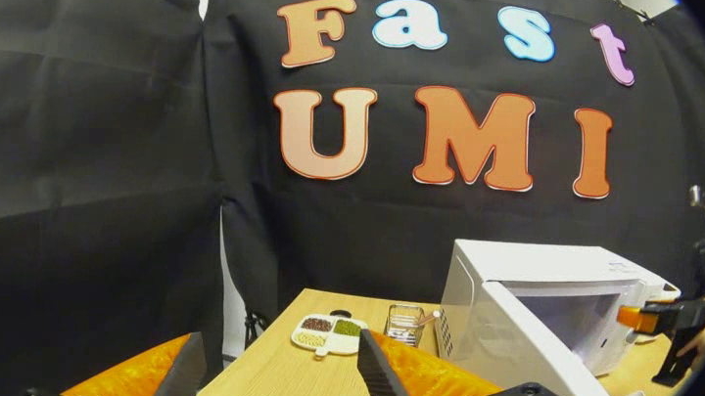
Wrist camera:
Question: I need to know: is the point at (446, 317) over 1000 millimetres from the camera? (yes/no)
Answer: no

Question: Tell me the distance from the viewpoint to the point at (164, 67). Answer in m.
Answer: approx. 0.766 metres

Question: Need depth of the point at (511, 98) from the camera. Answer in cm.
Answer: approx. 81.5 centimetres

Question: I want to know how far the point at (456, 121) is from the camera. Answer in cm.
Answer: approx. 84.7 centimetres

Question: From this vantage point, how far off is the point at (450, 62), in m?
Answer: approx. 0.844 metres

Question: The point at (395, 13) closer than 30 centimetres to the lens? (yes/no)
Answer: no

